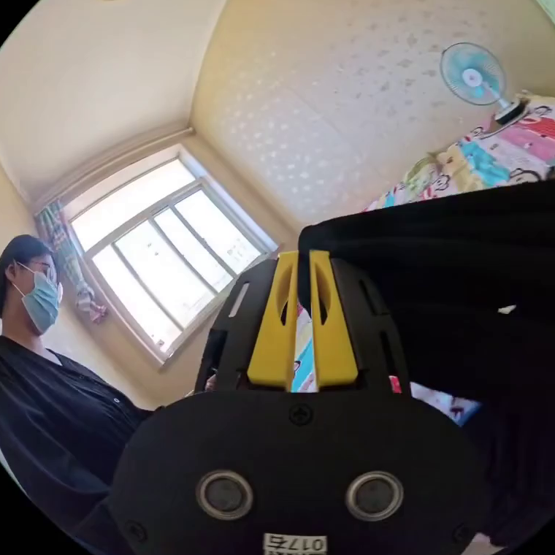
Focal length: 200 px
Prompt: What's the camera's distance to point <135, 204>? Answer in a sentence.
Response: The distance from the camera to point <135, 204> is 2184 millimeters.

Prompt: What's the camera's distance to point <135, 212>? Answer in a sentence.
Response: The distance from the camera to point <135, 212> is 2157 millimeters.

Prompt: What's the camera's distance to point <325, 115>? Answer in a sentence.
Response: The distance from the camera to point <325, 115> is 1425 millimeters.

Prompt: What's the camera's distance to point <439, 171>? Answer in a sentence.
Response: The distance from the camera to point <439, 171> is 856 millimeters.

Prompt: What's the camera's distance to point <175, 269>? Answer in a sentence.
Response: The distance from the camera to point <175, 269> is 2182 millimeters.

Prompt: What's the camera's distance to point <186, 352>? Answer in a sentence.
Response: The distance from the camera to point <186, 352> is 1890 millimeters.

